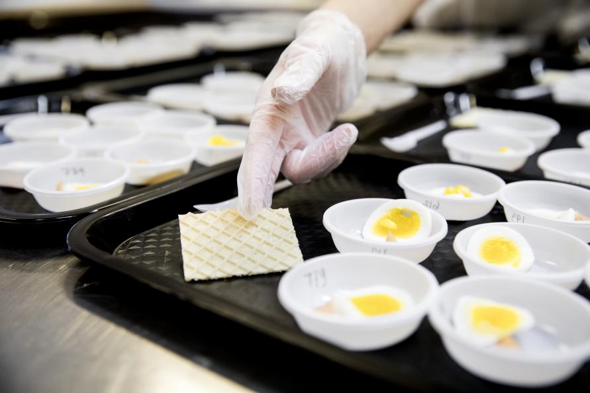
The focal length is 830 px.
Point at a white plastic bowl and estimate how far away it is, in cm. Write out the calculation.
Location: (349, 279)
Edge pixels: (279, 296), (434, 299)
Apparent span = √((434 − 279)² + (299 − 296)²) = 155 px
Physical span ≈ 9.7 cm
Distance from the camera = focal length × physical span / apparent span = 830 × 9.7 / 155 = 51.9 cm
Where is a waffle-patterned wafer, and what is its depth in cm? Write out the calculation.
Location: (238, 244)
Edge pixels: (182, 247), (297, 241)
Apparent span = √((297 − 182)² + (247 − 241)²) = 115 px
Physical span ≈ 8.2 cm
Distance from the camera = focal length × physical span / apparent span = 830 × 8.2 / 115 = 59.2 cm
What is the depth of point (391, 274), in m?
0.536
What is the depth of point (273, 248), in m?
0.586
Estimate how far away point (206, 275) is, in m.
0.567
